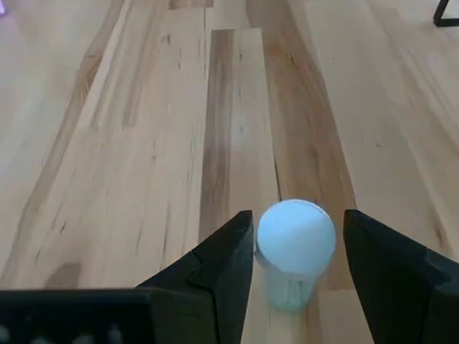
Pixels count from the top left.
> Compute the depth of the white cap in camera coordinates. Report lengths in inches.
approximately 4.0 inches
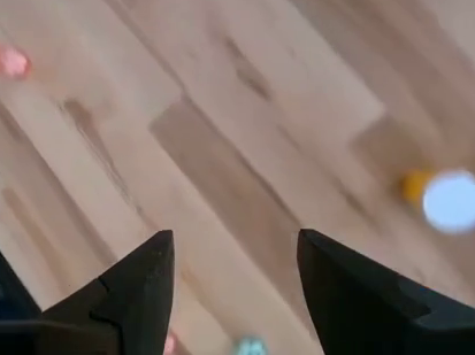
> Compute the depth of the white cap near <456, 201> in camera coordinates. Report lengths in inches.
approximately 6.9 inches
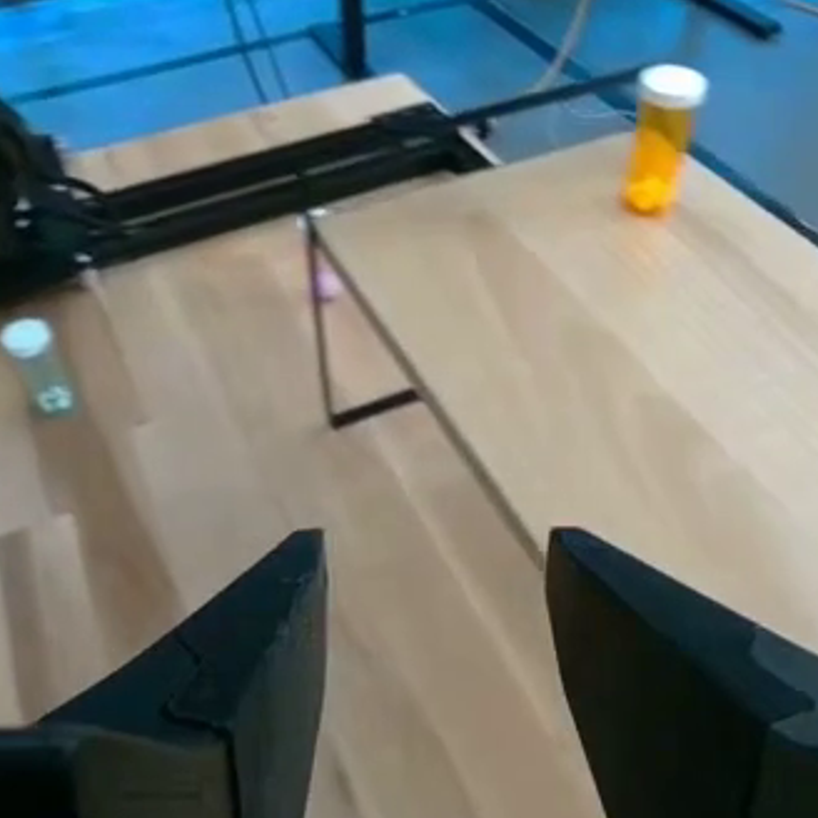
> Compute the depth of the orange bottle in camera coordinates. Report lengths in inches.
approximately 13.4 inches
